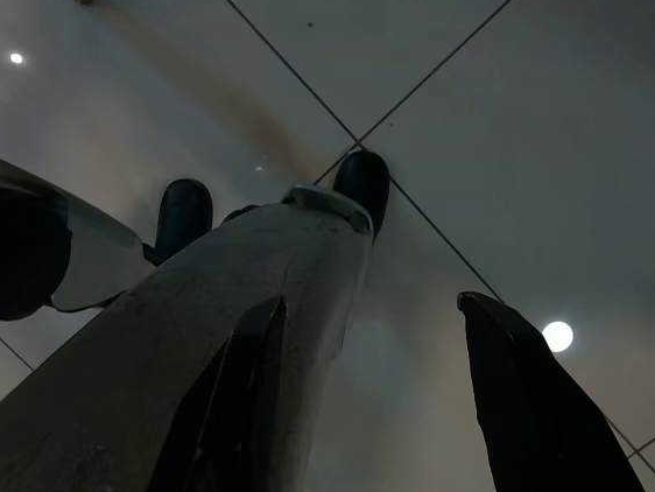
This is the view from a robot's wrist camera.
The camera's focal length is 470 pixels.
[request] Determine the distance from the spot at [358, 129] to the spot at [128, 169]. (in inches) Tell me briefly.
[reply] roughly 12.0 inches
[request] Determine the distance from the spot at [47, 215] to the spot at [159, 68]. (in inches) Tell me briefly.
[reply] roughly 13.7 inches
[request] Determine the distance from the spot at [90, 293] to the spot at [507, 250]. (in inches) Tell me briefly.
[reply] roughly 18.5 inches
[request] Which is closer to the camera if you compare the spot at [150, 261] and the spot at [159, 68]? Answer in a sentence.
[reply] The spot at [150, 261] is nearer.
[request] Which is closer: the spot at [90, 293], the spot at [128, 169]? Answer in a sentence.
[reply] That's the spot at [90, 293].
[request] Give me the range from the camera to the spot at [47, 215]. (in inches) Tell me briefly.
[reply] 12.7 inches, roughly.
[request] What is the depth value of the spot at [358, 129] in inches? Answer in a sentence.
[reply] That's 23.3 inches.
[request] I want to know how far the spot at [507, 250] is from the camera. (in inches) Tell me briefly.
[reply] 23.3 inches from the camera.
